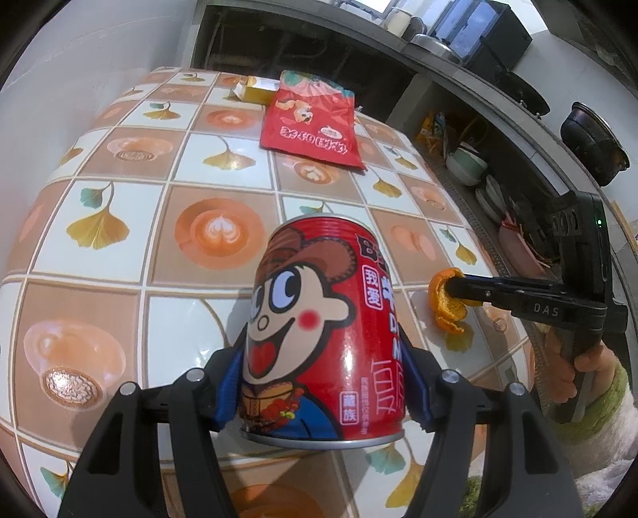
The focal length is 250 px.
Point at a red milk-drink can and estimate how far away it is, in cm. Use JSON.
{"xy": [322, 371], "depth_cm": 6.8}
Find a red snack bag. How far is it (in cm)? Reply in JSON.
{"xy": [311, 112], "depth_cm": 30.9}
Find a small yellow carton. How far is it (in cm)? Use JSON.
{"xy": [258, 90], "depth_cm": 29.2}
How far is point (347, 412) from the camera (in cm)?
6.3
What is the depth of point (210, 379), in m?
0.073
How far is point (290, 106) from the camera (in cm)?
29.4
